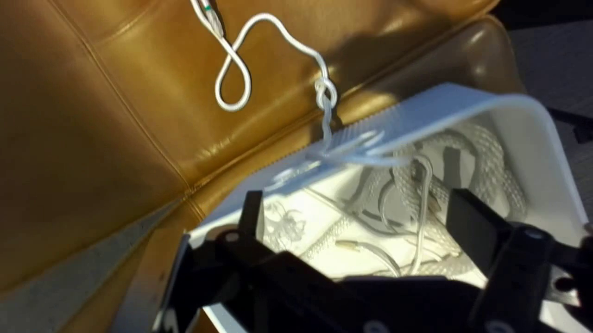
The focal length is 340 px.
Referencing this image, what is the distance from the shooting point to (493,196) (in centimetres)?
37.2

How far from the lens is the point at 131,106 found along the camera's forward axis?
416 millimetres

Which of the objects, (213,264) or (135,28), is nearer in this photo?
(213,264)

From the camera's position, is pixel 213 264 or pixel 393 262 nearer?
pixel 213 264

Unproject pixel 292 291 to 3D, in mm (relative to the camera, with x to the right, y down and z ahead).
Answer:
(-1, 31, 83)

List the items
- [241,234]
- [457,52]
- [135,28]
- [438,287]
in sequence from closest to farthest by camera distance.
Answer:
[438,287]
[241,234]
[457,52]
[135,28]

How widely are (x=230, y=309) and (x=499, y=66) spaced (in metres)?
0.369

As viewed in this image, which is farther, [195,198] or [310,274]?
[195,198]

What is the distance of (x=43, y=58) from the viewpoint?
37.1 cm

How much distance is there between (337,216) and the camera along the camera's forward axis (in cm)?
41.6

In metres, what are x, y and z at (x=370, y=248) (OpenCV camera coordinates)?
(0.092, 0.101, 0.421)

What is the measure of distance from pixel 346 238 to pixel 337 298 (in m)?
0.354

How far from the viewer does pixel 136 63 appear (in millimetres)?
410

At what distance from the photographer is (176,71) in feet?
1.337

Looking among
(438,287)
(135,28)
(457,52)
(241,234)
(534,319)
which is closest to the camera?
(534,319)

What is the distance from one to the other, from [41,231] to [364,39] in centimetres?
35.0

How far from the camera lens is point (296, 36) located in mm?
375

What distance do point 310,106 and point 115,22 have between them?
0.251m

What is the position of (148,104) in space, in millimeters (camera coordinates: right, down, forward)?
(-180, -77, 417)

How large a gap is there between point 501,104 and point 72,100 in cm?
40.7

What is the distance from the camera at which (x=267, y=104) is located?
40.0 cm

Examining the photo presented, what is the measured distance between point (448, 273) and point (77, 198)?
415 millimetres

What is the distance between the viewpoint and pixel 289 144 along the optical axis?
40.0 cm
